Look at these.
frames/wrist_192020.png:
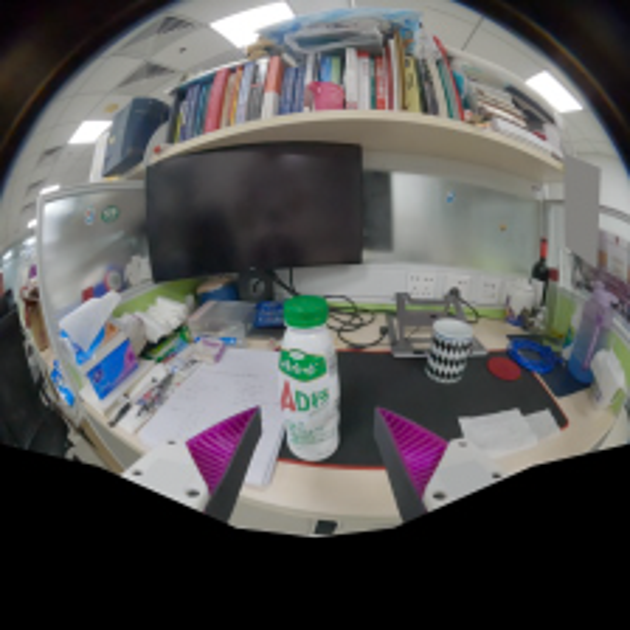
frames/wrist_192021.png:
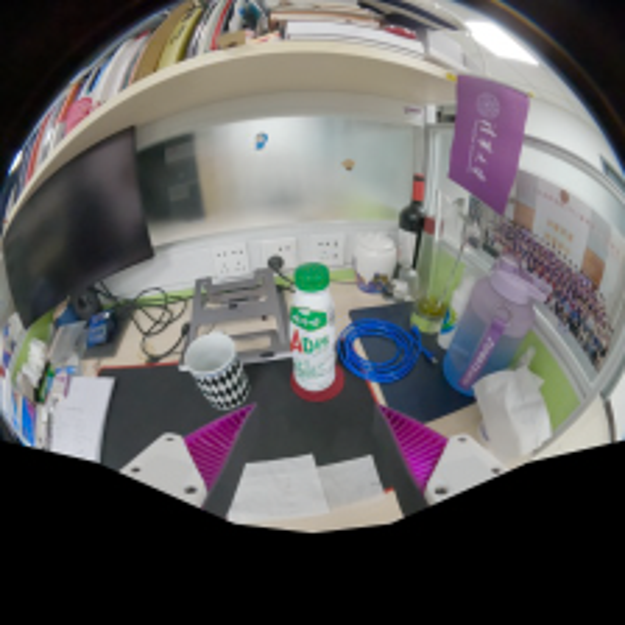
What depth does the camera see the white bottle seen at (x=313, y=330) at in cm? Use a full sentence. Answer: The camera depth at the white bottle seen at (x=313, y=330) is 28.7 cm.
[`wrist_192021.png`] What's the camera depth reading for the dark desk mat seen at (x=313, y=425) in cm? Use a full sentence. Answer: In camera coordinates, the dark desk mat seen at (x=313, y=425) has a depth of 32.0 cm.
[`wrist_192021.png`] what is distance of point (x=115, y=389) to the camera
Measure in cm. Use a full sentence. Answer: Point (x=115, y=389) is at a depth of 34.3 cm.
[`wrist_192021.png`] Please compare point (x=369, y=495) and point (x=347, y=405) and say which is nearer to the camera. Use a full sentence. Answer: In the comparison between point (x=369, y=495) and point (x=347, y=405), the closer to the camera is point (x=369, y=495).
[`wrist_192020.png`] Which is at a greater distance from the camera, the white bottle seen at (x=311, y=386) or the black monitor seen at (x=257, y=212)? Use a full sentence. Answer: Checking the white bottle seen at (x=311, y=386) against the black monitor seen at (x=257, y=212), the farther from the camera turns out to be the black monitor.
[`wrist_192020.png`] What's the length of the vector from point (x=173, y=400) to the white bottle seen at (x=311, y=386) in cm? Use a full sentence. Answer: The distance separating point (x=173, y=400) and the white bottle seen at (x=311, y=386) is roughly 28.9 cm.
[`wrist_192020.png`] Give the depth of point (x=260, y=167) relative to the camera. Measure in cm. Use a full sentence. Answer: Looking through the camera, point (x=260, y=167) is about 49.6 cm away.
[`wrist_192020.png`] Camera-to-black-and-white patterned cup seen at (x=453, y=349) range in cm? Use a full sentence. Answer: The black-and-white patterned cup seen at (x=453, y=349) lies at roughly 35.8 cm from the camera.
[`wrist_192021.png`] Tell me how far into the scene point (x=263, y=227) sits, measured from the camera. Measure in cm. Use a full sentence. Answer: Measured from the camera, point (x=263, y=227) is 54.1 cm away.
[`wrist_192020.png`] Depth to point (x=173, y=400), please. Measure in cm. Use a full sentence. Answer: The range from the camera to point (x=173, y=400) is 34.8 cm.
